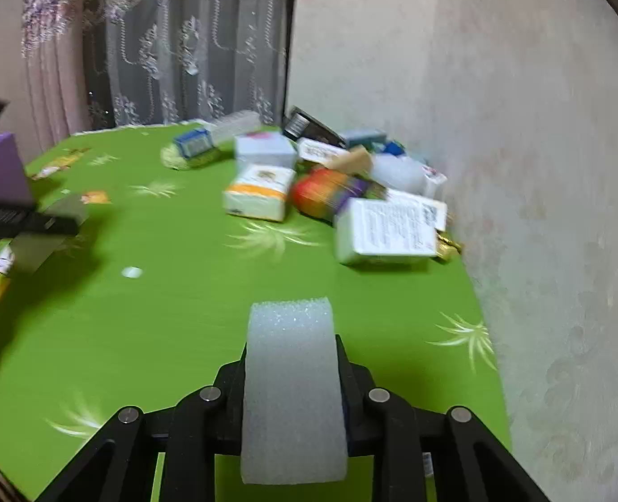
[INFO] depth reading for the white foam block at <293, 392>: 8.4 cm.
[INFO] estimated depth of the white printed carton at <389, 233>: 18.8 cm.
[INFO] excess range of the spot at pixel <320, 148> relative to the spot at pixel <221, 201>: 4.5 cm.
[INFO] estimated depth of the spot at pixel <101, 163>: 33.5 cm.
[INFO] the spot at pixel <148, 395> depth value: 11.9 cm.
[INFO] the spot at pixel <199, 106> camera range: 80.2 cm.
[INFO] the white foam block at <293, 392>–the spot at pixel <101, 163> distance: 45.1 cm.
[INFO] the spot at pixel <518, 215> or the spot at pixel <235, 424> in front: The spot at pixel <235, 424>.
